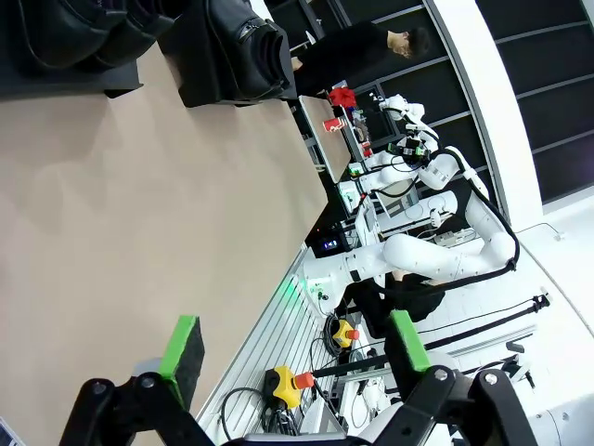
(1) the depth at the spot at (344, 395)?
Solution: The spot at (344, 395) sits about 1.014 m away.
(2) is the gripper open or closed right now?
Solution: The gripper is open, with its two green-tipped fingers apart.
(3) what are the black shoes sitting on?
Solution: The black shoes are on dark box-like stands on the tan tabletop.
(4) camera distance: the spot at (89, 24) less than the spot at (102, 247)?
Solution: Yes
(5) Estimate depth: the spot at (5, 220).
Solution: About 0.212 m from the camera.
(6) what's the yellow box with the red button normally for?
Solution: Stopping the robot in an emergency
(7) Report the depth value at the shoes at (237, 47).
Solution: That's 0.505 m.
